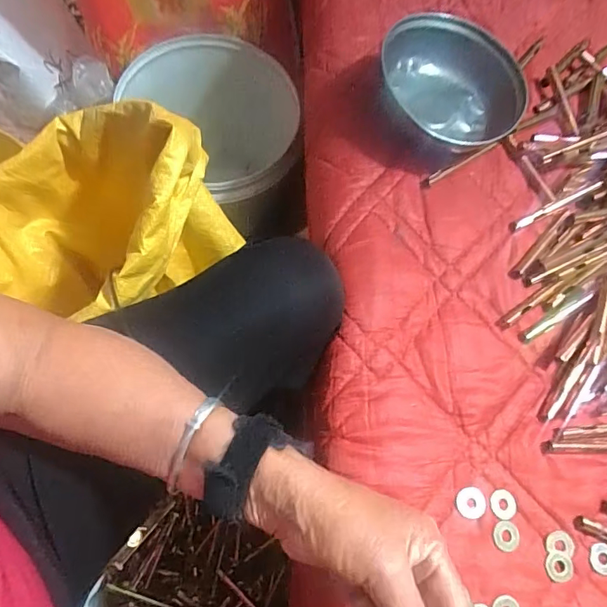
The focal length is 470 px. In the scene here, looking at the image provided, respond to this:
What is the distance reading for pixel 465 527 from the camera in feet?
1.15

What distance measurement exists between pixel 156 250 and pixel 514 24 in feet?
1.55

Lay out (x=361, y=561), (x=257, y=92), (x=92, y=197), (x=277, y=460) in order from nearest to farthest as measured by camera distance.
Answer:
(x=361, y=561)
(x=277, y=460)
(x=92, y=197)
(x=257, y=92)

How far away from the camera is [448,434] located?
374 mm

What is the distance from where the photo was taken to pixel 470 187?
1.507ft

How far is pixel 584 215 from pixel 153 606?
661 mm

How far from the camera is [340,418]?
1.225 ft

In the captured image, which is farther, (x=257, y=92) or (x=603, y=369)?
(x=257, y=92)

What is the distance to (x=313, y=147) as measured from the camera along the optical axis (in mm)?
490

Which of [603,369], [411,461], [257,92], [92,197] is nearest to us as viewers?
[411,461]

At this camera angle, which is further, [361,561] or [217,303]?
[217,303]

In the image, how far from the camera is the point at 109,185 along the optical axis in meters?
0.56

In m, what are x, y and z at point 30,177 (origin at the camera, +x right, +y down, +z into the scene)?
(-0.310, -0.143, 0.532)

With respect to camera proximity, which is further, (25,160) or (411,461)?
(25,160)

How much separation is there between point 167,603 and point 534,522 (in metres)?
0.47

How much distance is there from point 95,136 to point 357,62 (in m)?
0.29

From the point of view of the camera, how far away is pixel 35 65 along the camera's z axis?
0.79 m

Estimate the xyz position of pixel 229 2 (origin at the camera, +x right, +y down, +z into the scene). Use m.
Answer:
(-0.115, -0.461, 0.742)

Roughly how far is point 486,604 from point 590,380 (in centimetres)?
19.7

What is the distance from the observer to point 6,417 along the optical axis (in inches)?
11.23

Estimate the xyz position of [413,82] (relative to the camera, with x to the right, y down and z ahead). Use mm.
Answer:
(111, -223, 488)

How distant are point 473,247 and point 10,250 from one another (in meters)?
0.53

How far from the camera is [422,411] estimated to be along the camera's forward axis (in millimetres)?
376
